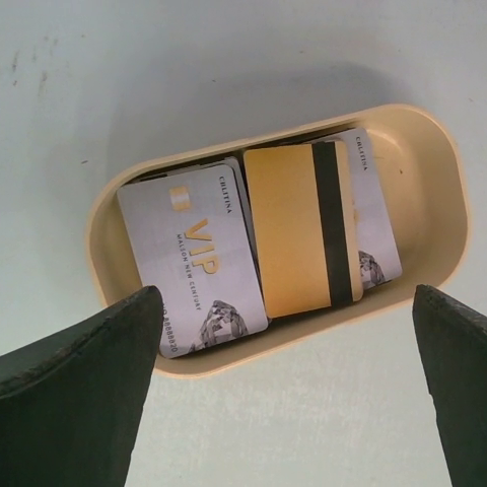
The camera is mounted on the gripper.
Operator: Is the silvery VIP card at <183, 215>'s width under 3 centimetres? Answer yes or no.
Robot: No.
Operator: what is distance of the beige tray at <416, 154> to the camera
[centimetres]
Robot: 25.4 centimetres.
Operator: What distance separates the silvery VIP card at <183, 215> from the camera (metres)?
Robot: 0.208 metres.
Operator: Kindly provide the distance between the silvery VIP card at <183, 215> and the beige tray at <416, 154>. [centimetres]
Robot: 13.8 centimetres.
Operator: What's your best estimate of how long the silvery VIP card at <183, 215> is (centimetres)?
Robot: 8.5 centimetres.
